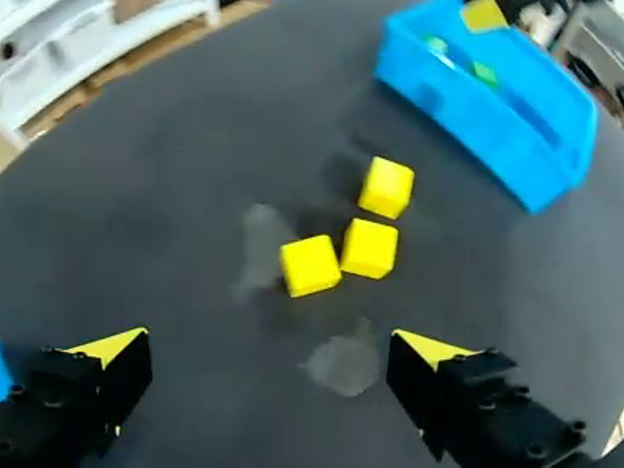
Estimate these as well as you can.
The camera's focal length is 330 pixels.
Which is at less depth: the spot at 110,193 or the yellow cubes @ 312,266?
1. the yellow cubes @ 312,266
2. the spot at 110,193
1.

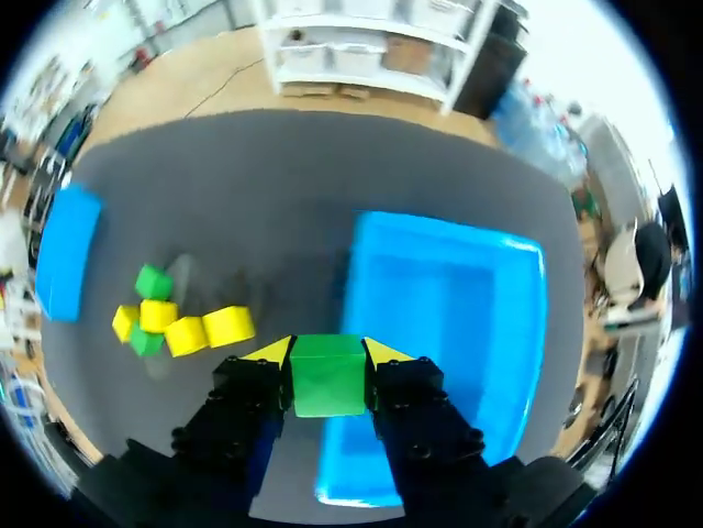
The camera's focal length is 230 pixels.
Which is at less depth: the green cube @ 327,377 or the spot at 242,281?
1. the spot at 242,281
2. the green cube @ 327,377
2.

